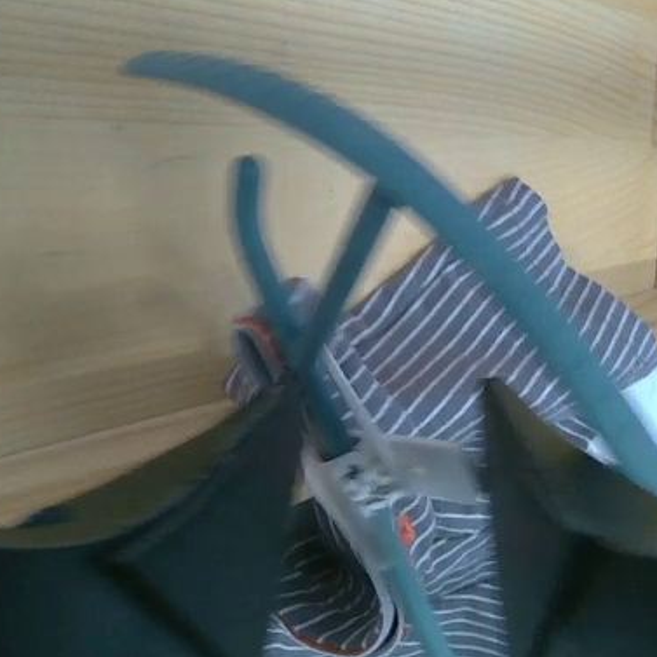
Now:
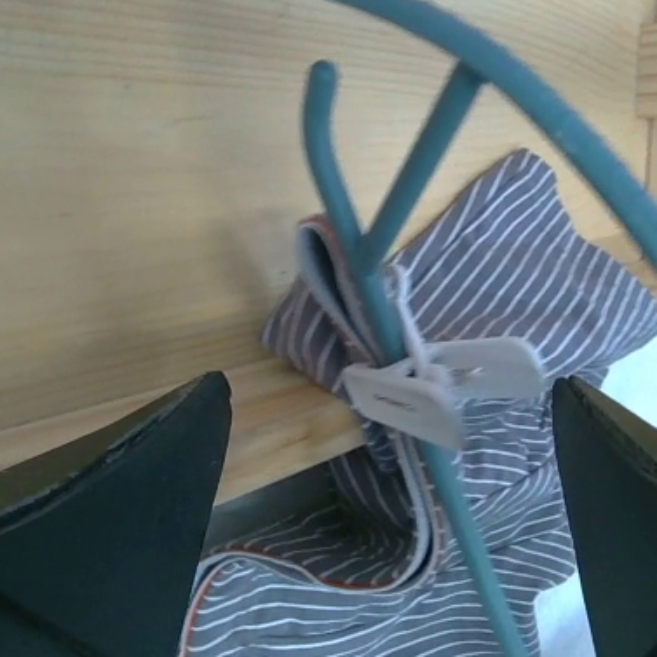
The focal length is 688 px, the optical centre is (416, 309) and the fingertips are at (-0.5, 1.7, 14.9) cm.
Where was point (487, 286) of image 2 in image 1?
[469, 325]
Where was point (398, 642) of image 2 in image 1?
out of view
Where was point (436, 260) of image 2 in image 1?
[416, 298]
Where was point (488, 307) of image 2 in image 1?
[470, 347]
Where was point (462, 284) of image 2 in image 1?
[443, 323]
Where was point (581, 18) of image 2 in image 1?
[594, 46]
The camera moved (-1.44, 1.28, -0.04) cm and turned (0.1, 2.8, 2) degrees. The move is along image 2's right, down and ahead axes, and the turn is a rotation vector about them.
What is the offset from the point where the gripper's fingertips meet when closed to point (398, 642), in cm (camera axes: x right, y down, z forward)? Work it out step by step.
Same point in image 1: out of view, so can't triangulate
Depth by eye ≈ 28.3 cm
Right of the camera = (x − centre x) × depth ÷ focal length = (398 − 416) × 28.3 ÷ 688 = -0.7 cm
Down from the camera = (y − centre y) × depth ÷ focal length = (642 − 309) × 28.3 ÷ 688 = 13.7 cm
From the fingertips = (right, down, depth) − fingertips = (-0.7, 13.7, 28.3) − (-0.5, 1.7, 14.9) = (-0.2, 12.0, 13.4) cm
Between the fingers? no
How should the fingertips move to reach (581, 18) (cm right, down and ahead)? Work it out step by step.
Same point in image 1: (594, 46)
Lens distortion: small
Without the rotation = (594, 46) rotated by (-0.1, -2.8, -2) degrees = (549, 45)
Shift in x = 549 − 581 = -32 px
Pixels from centre = 549 − 416 = 133 px
Depth = (focal length × move right − pixels from centre × move ahead) ÷ shift = (688 × (-1.44) − 133 × (-0.04)) ÷ (-32) = (-990.72 − (-5.32)) ÷ (-32) = -985.4 ÷ (-32) = 30.8 cm
Right of the camera = (x − centre x) × depth ÷ focal length = (581 − 416) × 30.8 ÷ 688 = 7.4 cm
Down from the camera = (y − centre y) × depth ÷ focal length = (18 − 309) × 30.8 ÷ 688 = -13.0 cm
From the fingertips = (right, down, depth) − fingertips = (7.4, -13.0, 30.8) − (-0.5, 1.7, 14.9) = (7.9, -14.7, 15.9) cm
Between the fingers? no
